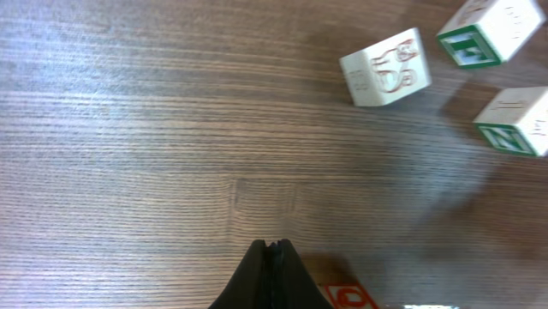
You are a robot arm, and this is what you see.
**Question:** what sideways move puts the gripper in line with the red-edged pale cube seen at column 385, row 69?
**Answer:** Right: 2.2 inches.

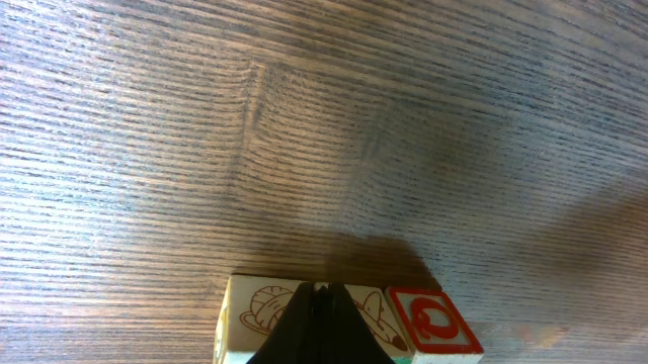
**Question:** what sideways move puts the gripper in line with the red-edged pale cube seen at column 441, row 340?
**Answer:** Right: 1.6 inches.

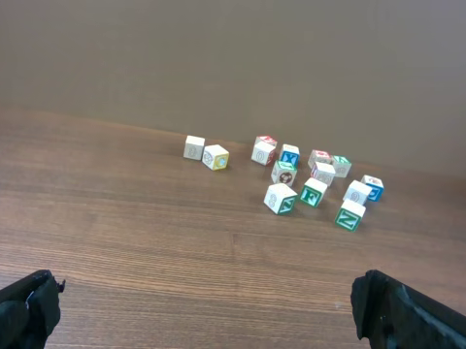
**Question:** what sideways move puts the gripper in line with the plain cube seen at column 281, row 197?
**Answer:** Right: 3.7 inches.

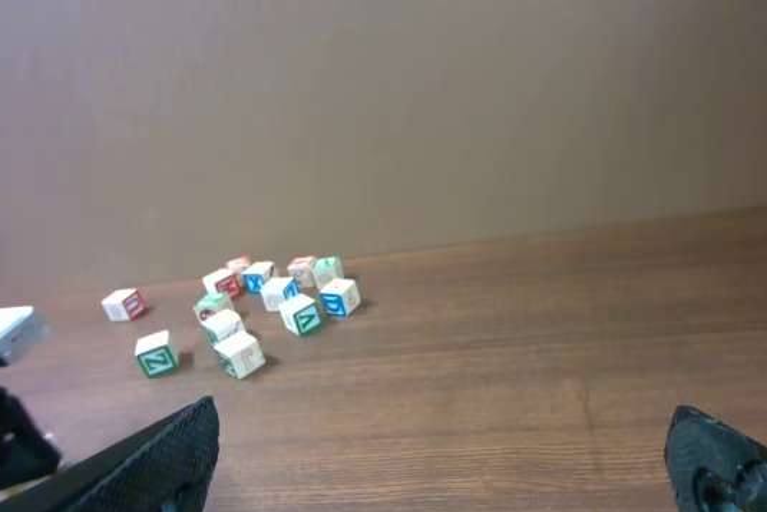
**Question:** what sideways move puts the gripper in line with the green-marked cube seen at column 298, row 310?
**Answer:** Left: 6.0 inches.

